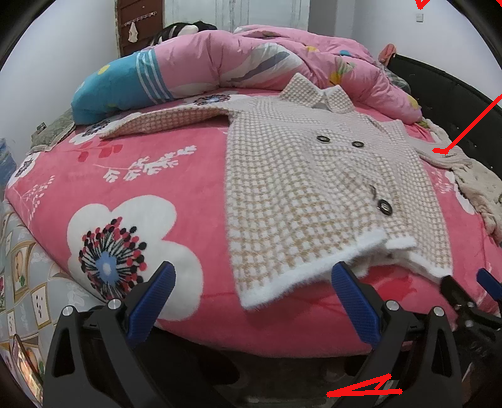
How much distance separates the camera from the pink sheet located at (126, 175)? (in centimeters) 28.6 centimetres
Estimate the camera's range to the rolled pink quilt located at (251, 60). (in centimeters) 53.7 centimetres
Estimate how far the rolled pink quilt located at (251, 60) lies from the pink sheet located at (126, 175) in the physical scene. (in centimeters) 58.5 centimetres
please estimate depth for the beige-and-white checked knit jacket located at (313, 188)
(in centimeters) 22.8 centimetres
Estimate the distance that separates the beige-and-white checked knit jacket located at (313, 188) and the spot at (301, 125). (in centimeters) 23.4 centimetres
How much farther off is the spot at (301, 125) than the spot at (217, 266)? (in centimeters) 19.5 centimetres
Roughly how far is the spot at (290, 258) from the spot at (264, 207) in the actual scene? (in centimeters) 7.8 centimetres
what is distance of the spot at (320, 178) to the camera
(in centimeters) 25.8 centimetres
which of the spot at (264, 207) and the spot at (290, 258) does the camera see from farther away the spot at (264, 207)
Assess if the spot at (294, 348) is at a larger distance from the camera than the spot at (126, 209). nope
